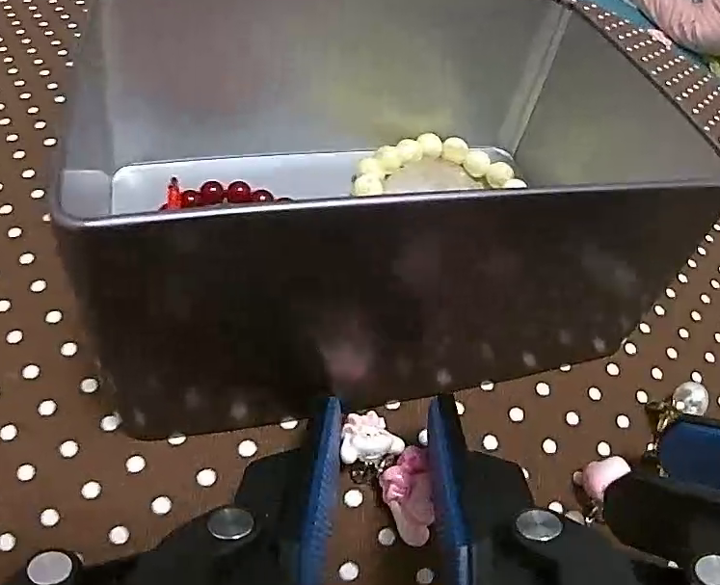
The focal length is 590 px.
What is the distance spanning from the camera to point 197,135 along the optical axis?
176 millimetres

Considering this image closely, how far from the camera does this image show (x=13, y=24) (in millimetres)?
232

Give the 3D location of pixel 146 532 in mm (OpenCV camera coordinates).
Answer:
(-46, 52, 114)

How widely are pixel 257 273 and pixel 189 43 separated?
0.092 metres

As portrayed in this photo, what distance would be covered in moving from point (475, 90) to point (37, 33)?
20.3 cm

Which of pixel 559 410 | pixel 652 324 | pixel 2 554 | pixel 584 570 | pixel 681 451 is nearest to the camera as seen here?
pixel 584 570

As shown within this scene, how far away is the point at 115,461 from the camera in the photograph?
12.3 cm

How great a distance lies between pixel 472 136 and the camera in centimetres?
20.7

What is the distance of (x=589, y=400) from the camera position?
0.155 meters

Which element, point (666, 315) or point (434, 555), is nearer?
point (434, 555)

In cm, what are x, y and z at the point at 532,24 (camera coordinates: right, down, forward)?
(5.6, -8.7, 17.4)

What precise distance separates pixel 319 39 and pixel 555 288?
9.8 centimetres

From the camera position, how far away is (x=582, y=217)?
0.106m

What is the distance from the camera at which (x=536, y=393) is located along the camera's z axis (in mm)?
155

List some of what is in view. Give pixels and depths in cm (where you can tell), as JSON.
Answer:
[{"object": "pink charm earring", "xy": [410, 494], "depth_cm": 12.4}, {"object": "metal tin", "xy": [382, 306], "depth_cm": 11.1}, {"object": "red bead bracelet", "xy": [217, 194]}, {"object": "pale yellow bead bracelet", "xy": [436, 147]}]

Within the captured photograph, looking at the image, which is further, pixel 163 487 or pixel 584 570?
pixel 163 487

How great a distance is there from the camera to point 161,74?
15.5cm
